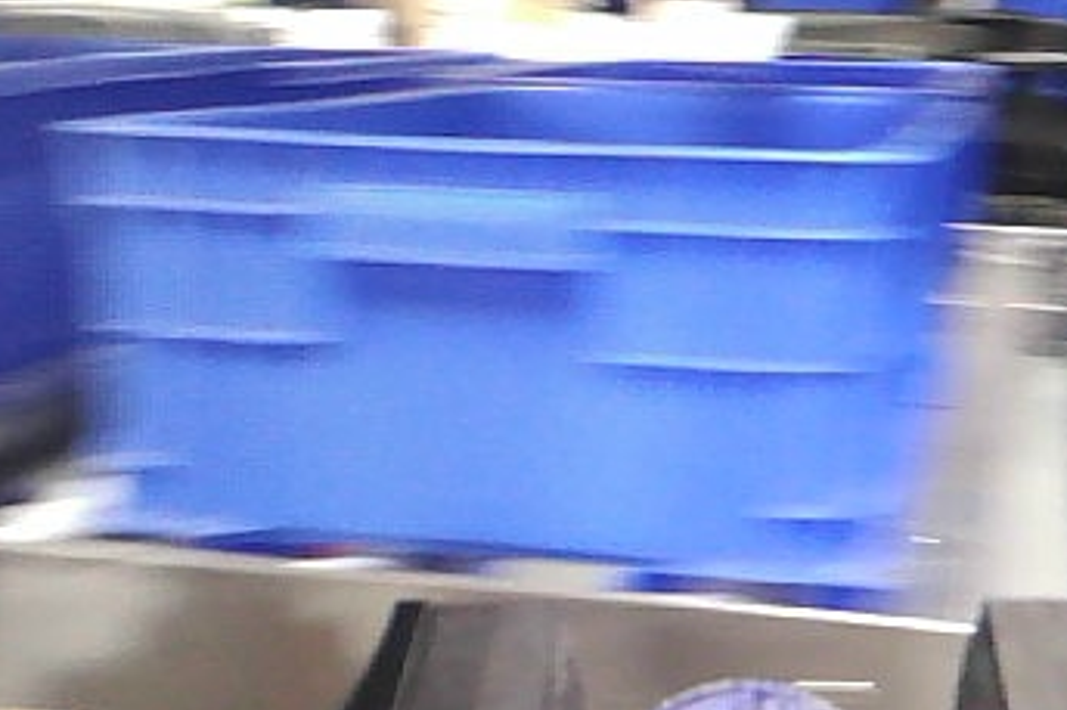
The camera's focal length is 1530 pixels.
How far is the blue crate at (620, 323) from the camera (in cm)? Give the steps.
True size ≈ 32.4 cm
Edges: (88, 323), (928, 323)
Size in the image = 928 - 88 = 840 px
Distance from the camera = focal length · true size / size in the image = 1530 · 32.4 / 840 = 59.0 cm
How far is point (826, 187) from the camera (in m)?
0.529
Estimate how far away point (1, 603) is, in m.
0.578
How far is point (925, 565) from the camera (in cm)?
59.3
